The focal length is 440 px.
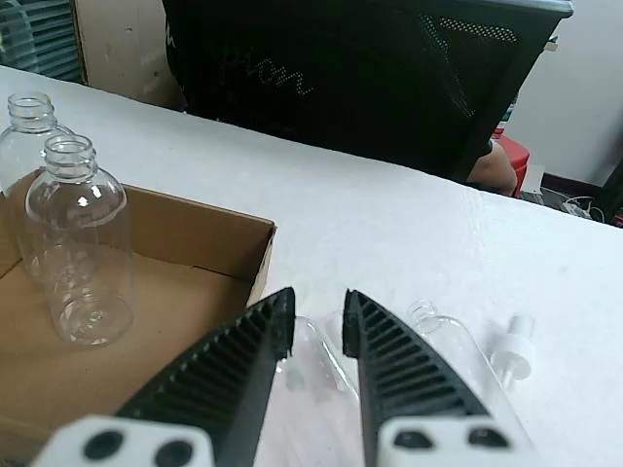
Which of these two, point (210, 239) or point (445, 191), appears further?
point (445, 191)

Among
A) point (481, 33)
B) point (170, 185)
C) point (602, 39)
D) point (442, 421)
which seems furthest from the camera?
point (602, 39)

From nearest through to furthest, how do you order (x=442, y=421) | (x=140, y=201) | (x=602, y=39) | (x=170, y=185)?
(x=442, y=421) < (x=140, y=201) < (x=170, y=185) < (x=602, y=39)

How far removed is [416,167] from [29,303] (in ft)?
1.750

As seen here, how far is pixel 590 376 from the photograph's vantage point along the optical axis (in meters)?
0.295

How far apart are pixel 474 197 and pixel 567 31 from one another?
204.7cm

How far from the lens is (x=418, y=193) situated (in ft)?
1.436

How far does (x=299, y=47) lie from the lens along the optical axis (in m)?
0.531

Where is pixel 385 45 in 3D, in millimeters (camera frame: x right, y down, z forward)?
(75, -215, 502)

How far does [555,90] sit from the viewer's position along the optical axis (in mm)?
2182

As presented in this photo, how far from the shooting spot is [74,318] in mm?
234

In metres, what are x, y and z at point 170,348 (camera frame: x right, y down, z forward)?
(-0.082, 0.064, 0.243)

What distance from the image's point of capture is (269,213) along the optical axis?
0.363m

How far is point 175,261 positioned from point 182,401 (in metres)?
0.218

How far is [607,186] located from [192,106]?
7.767 ft

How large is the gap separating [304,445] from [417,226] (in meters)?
0.227

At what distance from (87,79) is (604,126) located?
2329 mm

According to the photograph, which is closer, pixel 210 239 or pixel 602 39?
pixel 210 239

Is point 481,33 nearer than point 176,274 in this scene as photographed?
No

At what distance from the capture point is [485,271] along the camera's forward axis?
1.184ft

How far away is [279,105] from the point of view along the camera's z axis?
603mm

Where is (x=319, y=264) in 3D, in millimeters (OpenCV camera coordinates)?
(0, 23, 328)

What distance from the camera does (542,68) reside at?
212.9 centimetres
